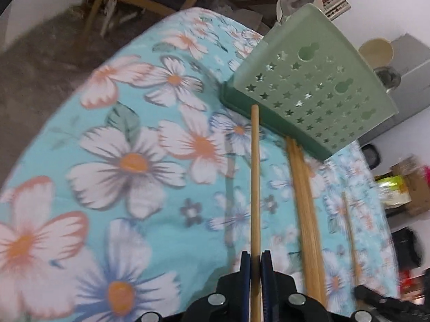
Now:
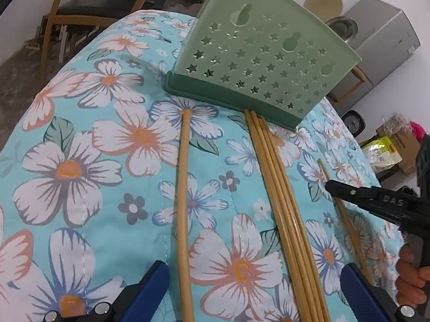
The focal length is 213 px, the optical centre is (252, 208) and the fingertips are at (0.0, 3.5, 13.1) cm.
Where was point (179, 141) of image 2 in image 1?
[232, 155]
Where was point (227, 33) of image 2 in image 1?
[290, 64]
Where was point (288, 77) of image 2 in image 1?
[331, 116]
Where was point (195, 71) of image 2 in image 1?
[252, 91]
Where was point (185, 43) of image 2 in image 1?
[248, 60]
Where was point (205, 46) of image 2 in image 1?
[267, 71]
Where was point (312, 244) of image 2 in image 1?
[325, 270]
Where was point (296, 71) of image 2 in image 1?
[340, 112]
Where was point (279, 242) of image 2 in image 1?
[301, 264]
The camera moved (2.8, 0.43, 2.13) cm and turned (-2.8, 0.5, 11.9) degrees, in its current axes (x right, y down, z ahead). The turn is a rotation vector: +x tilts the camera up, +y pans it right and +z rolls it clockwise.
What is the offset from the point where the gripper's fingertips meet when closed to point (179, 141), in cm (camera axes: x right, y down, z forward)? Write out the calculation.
Same point in image 1: (232, 155)
Lens distortion: too large to triangulate
Depth by eye ≈ 14.4 cm
Right of the camera ≈ -5.4 cm
Down from the camera ≈ -4.9 cm
Offset = (right, down, depth) - fingertips = (-5.4, -4.9, 14.4) - (0.0, 3.5, 13.1) = (-5.4, -8.4, 1.3) cm
If I closed now, would that point be between the fingertips? no
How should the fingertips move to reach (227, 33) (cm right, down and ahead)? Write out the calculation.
Same point in image 1: (290, 64)
Lens distortion: too large to triangulate
Depth by eye ≈ 14.1 cm
Right of the camera ≈ -2.2 cm
Down from the camera ≈ -15.7 cm
Offset = (right, down, depth) - fingertips = (-2.2, -15.7, 14.1) - (0.0, 3.5, 13.1) = (-2.2, -19.2, 1.0) cm
If I closed now, would that point be between the fingertips? no
